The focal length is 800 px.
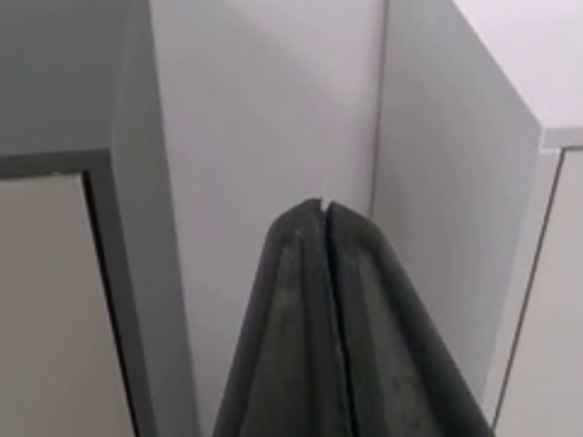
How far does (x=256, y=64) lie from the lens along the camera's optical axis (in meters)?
0.626

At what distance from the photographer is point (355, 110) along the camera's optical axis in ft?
2.176

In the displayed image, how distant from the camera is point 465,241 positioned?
46.3cm

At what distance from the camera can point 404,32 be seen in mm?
559

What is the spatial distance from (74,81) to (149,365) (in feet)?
0.512

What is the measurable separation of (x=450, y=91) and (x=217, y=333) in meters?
0.404

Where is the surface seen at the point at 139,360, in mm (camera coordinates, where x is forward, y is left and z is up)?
(413, 80, -75)

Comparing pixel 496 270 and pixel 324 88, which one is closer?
pixel 496 270

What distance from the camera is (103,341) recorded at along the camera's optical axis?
1.326 feet

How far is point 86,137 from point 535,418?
0.998 ft

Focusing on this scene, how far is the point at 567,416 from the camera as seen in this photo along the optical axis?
46.9cm

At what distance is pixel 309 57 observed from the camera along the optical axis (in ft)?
2.064

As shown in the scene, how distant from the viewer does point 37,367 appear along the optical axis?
410mm

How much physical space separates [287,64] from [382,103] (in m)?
0.083

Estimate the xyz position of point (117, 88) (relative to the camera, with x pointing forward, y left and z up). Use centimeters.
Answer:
(38.5, 8.4, 6.3)

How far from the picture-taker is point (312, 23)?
610 millimetres

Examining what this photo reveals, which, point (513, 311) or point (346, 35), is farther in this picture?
point (346, 35)

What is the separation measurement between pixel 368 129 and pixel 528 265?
0.988 ft

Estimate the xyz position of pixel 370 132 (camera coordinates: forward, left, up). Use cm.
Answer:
(67.6, -6.5, 7.2)

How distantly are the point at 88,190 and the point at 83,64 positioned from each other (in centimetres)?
8.4

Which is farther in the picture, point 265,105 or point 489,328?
point 265,105
